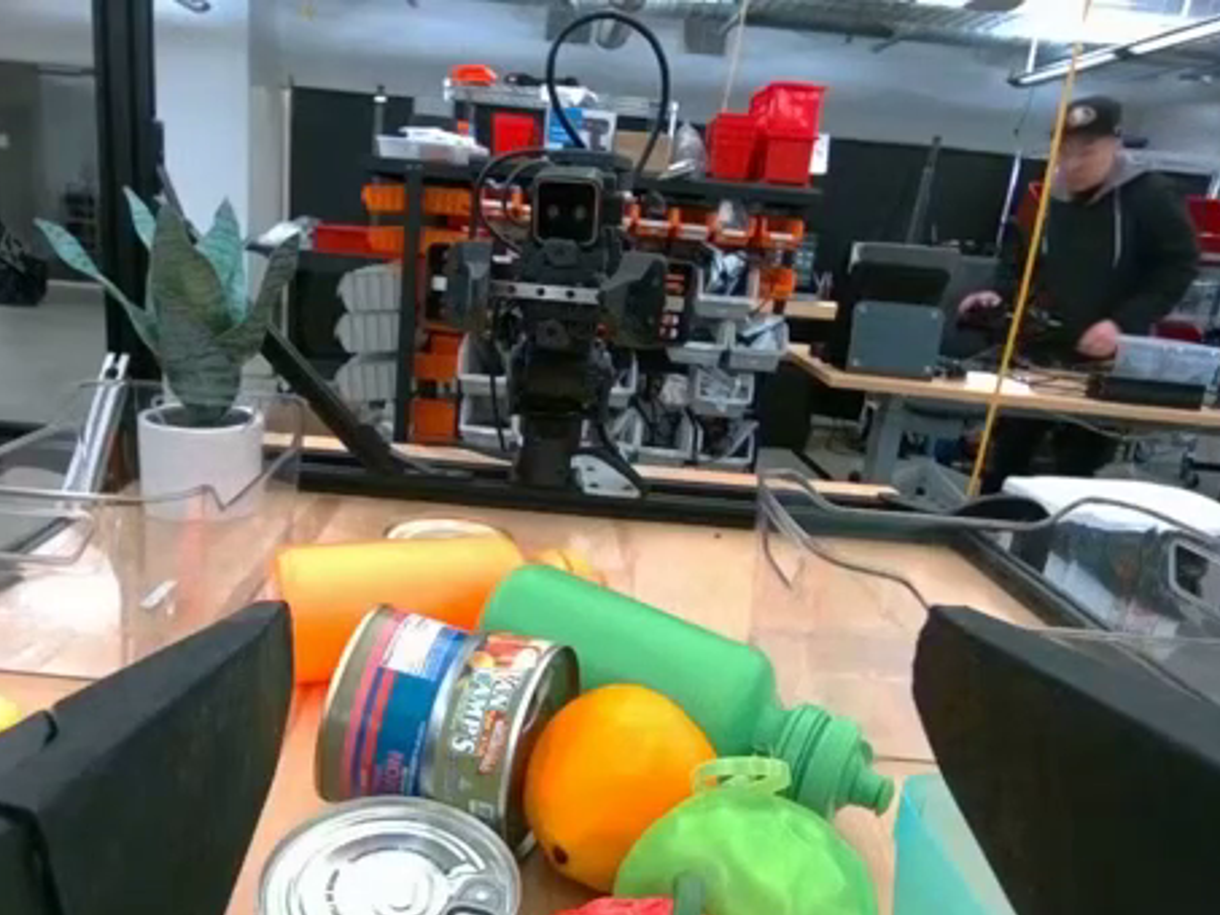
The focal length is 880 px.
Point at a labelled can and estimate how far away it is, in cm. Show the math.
Position in the image: (389, 878)
Edge pixels: (262, 882), (518, 882)
Size in pixels = 518 − 262 = 256 px
True size ≈ 8.3 cm
Distance = focal length × true size ÷ size in pixels = 880 × 8.3 ÷ 256 = 28.5 cm
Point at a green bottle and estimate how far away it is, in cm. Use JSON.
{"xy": [639, 647], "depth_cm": 38.6}
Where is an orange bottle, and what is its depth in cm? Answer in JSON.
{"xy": [432, 577], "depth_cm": 44.9}
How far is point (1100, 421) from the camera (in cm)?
226.2
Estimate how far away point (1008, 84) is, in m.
4.567
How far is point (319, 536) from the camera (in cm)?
66.2
